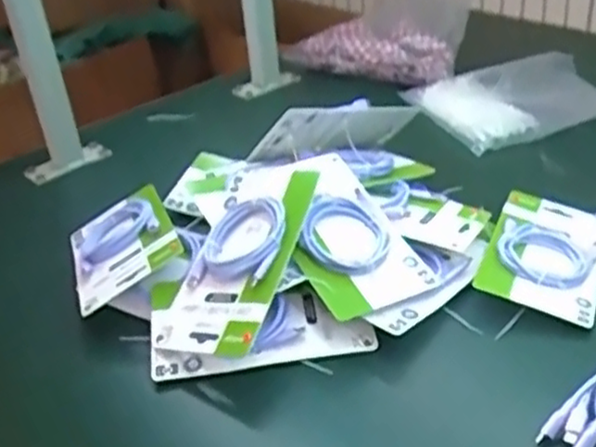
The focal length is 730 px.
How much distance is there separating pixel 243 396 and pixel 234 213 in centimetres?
15.2

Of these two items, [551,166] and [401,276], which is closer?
[401,276]

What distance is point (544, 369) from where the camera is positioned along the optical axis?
60.7 centimetres

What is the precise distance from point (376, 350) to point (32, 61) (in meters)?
0.407

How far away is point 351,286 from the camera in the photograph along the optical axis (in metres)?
0.582

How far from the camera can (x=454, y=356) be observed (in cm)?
59.6

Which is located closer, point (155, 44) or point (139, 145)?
point (139, 145)

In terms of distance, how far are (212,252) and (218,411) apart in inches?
5.03

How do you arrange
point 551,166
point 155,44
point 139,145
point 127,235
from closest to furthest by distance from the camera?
1. point 127,235
2. point 551,166
3. point 139,145
4. point 155,44

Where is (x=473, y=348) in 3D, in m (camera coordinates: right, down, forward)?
(0.146, 0.104, 0.602)

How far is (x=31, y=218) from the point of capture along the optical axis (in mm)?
980

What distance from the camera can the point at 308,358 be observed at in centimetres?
57.3

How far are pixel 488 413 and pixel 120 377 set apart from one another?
12.12 inches

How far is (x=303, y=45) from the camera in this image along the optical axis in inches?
39.58

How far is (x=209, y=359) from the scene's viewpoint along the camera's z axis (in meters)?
0.566

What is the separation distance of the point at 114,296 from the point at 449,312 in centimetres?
28.2

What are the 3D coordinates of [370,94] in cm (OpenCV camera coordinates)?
(10.2, -18.2, 102.0)

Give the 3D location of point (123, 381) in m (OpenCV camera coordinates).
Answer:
(-0.137, 0.124, 0.579)

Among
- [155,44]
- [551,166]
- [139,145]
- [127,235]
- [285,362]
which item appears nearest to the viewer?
[285,362]

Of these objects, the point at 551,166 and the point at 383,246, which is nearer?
the point at 383,246

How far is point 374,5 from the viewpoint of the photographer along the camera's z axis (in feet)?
3.093

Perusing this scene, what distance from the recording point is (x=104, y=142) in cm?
91.6

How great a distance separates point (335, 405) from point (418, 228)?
171mm
